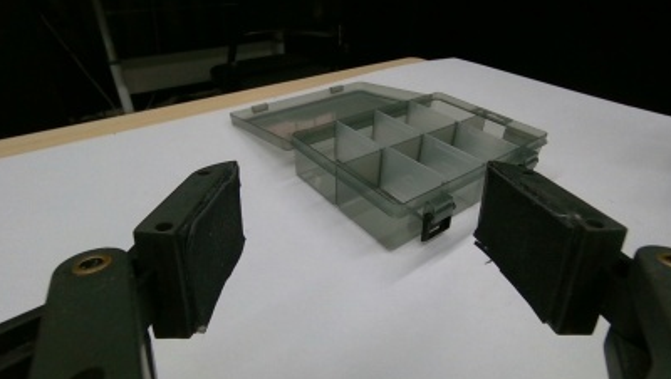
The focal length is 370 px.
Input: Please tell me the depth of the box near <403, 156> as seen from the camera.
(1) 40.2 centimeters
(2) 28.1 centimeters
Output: 2
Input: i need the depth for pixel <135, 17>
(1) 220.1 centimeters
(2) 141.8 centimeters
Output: 2
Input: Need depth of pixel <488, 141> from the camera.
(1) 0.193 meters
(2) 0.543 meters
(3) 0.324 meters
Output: 3
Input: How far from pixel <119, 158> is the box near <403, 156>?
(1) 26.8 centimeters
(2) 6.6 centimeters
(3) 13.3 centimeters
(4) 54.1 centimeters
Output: 1
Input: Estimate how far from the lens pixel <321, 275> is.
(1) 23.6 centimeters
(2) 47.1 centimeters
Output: 1
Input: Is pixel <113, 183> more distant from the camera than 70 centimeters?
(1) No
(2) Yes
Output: 1
